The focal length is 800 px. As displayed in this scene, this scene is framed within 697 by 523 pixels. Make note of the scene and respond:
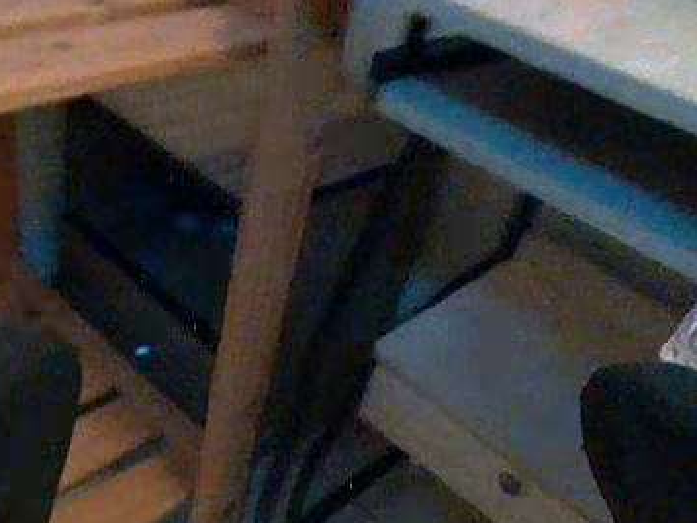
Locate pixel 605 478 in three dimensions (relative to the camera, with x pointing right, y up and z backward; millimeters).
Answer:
(31, -27, -99)

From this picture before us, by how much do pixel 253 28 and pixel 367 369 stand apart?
0.344 meters

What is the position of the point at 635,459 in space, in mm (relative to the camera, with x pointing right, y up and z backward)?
(32, -22, -92)

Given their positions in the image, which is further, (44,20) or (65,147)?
(65,147)

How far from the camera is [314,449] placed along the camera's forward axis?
0.779 meters

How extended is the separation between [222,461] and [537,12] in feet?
1.654

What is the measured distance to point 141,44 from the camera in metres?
0.485

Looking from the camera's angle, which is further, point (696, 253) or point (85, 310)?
point (85, 310)

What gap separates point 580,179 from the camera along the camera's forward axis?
16.38 inches

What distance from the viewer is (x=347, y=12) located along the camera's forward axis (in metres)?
0.502

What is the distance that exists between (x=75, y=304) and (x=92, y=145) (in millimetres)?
216

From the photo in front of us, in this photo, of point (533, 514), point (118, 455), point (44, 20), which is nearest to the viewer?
point (44, 20)

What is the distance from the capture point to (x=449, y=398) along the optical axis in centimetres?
69.5

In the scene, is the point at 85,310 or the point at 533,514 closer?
the point at 533,514

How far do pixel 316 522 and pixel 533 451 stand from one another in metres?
0.322

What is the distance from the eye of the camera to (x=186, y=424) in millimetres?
842

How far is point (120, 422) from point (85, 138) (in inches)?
12.69

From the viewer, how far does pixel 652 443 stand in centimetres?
8.8

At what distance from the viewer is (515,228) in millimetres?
919

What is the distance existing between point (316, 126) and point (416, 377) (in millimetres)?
267

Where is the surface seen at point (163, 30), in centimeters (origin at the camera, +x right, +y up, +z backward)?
(-11.8, 14.7, -50.8)

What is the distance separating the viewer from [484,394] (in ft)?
2.319

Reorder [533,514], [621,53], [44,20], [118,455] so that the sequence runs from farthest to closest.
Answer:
[118,455], [533,514], [44,20], [621,53]
